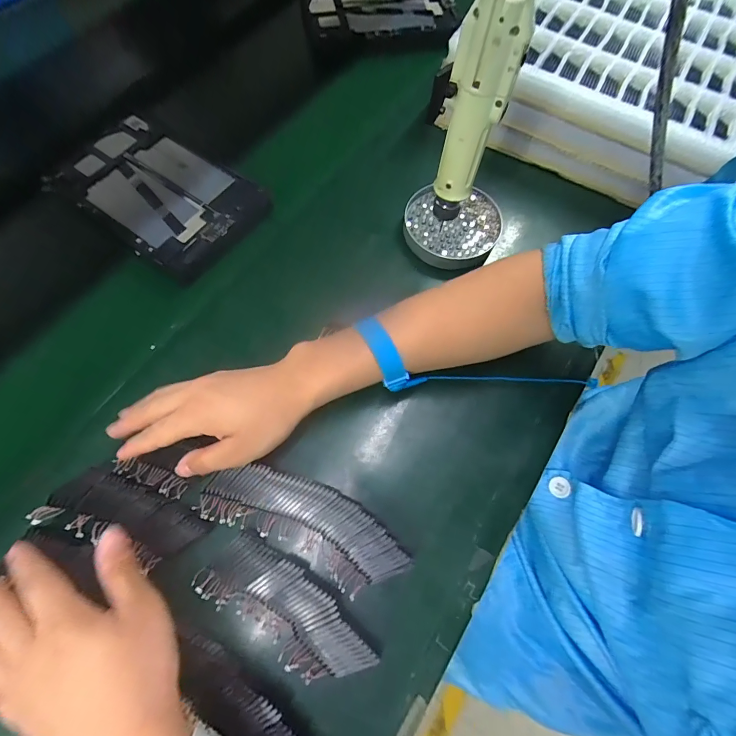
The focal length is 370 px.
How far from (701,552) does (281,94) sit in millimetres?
933

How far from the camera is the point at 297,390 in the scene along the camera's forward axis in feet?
1.02

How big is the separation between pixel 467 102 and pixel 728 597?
0.33 m

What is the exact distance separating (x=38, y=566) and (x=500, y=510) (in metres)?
0.37

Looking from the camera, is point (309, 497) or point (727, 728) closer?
point (727, 728)

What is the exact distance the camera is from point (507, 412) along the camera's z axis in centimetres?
38.6

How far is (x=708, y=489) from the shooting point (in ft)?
0.70

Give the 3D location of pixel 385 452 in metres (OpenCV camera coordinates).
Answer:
(0.016, 0.081, 0.360)

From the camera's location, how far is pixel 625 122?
0.39 meters

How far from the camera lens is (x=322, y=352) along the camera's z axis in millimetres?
328

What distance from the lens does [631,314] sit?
0.27m

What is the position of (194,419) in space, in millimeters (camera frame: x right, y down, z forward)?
(-138, 41, 293)

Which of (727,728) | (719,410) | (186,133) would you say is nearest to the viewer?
(727,728)

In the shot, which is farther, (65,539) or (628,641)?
(65,539)

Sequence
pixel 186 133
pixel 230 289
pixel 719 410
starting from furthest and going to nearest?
pixel 186 133 → pixel 230 289 → pixel 719 410

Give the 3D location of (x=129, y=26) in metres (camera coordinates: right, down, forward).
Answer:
(-0.515, -0.737, 0.771)

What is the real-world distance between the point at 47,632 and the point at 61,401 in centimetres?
24.7

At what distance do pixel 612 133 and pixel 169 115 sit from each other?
1013mm

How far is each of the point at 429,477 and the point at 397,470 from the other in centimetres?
3.1

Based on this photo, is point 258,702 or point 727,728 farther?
point 258,702

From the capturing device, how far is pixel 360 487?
0.36m

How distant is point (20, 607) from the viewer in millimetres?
244

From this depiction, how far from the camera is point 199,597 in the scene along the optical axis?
309mm
